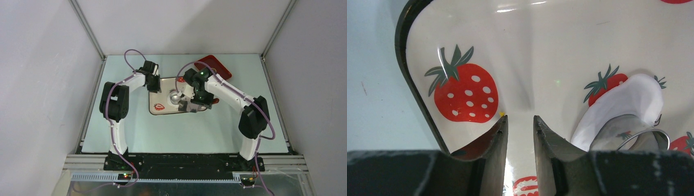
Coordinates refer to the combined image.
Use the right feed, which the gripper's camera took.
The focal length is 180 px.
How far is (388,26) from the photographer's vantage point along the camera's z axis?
108 mm

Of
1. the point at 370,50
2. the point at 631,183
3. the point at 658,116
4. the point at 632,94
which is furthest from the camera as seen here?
the point at 658,116

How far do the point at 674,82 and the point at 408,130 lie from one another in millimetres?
262

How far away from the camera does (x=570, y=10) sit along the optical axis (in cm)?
12.7

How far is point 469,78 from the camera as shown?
132 mm

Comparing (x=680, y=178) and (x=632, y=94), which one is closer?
(x=680, y=178)

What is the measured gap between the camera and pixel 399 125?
0.136 m

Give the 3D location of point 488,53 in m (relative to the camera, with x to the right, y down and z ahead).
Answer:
(-0.024, -0.032, 0.127)

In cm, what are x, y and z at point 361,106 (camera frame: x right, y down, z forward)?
(-11.4, 0.6, 12.4)

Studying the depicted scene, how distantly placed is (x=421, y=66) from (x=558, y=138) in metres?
0.102

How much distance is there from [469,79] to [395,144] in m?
0.083

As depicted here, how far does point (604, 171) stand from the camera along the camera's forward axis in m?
0.032

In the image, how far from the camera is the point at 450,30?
11.5 centimetres

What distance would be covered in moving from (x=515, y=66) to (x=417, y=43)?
68mm

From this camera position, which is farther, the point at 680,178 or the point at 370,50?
the point at 370,50

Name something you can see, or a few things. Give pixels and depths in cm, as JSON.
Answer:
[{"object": "strawberry-print tray", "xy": [551, 49], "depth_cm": 13.7}, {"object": "thin white dumpling wrapper", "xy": [629, 102], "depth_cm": 17.7}, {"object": "small silvery cup", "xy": [633, 132], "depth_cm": 17.5}]

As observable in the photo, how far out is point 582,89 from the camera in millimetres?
160

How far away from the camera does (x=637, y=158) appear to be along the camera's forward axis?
0.033 metres
